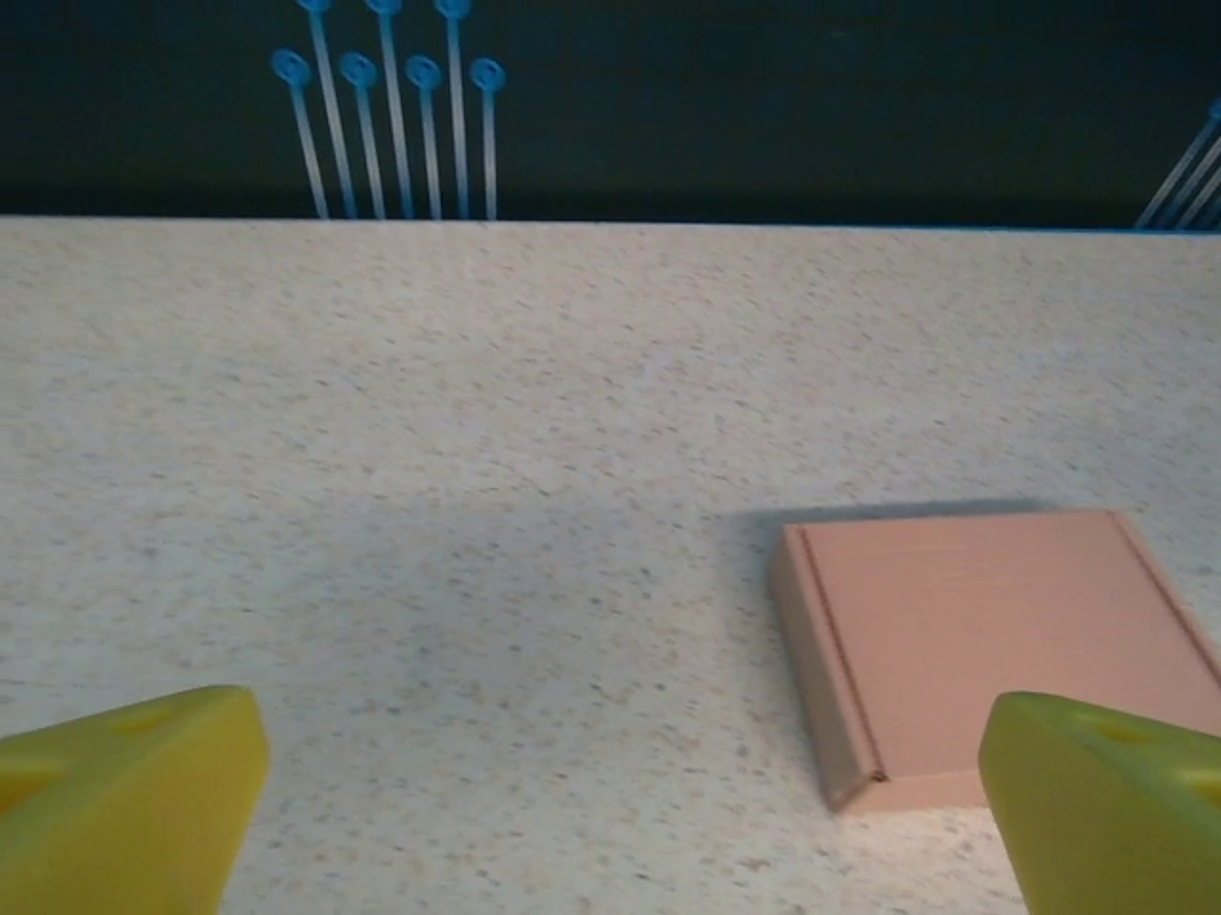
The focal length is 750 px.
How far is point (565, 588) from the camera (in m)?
0.320
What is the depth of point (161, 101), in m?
0.428
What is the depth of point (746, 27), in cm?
43.7
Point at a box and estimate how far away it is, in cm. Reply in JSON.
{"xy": [918, 618], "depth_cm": 27.8}
